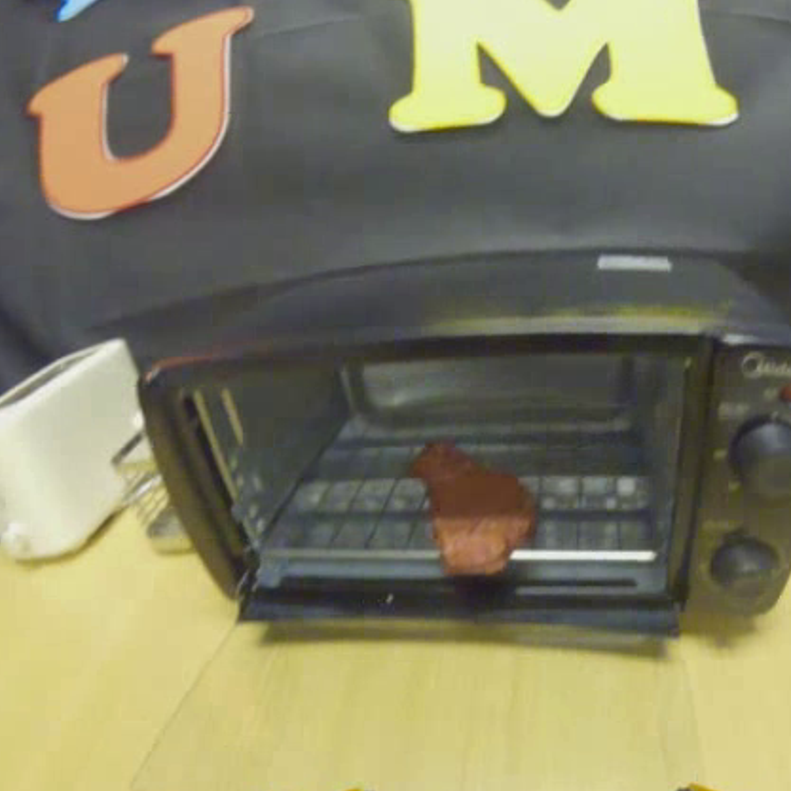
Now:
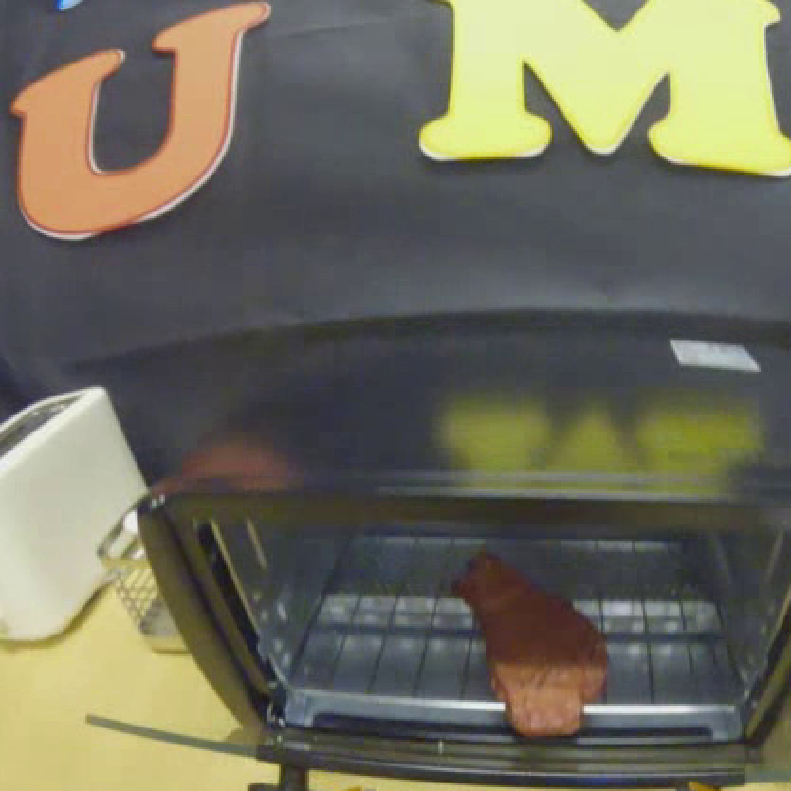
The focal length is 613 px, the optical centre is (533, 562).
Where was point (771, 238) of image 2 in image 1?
[715, 179]
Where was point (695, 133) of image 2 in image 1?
[636, 93]
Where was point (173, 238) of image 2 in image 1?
[180, 212]
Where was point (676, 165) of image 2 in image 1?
[621, 122]
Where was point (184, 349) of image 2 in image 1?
[195, 307]
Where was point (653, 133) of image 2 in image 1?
[597, 95]
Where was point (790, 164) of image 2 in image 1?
[728, 114]
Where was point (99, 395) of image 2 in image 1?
[118, 346]
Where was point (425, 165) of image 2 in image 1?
[397, 137]
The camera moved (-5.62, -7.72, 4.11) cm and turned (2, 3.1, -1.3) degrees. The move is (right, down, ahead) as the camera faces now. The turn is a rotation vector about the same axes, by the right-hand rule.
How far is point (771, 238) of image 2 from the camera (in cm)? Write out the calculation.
Same point in image 1: (715, 179)
Lens distortion: too large to triangulate
Depth ≈ 46.9 cm
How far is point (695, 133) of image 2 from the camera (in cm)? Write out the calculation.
Same point in image 1: (636, 93)
Lens distortion: too large to triangulate
Depth ≈ 40.9 cm
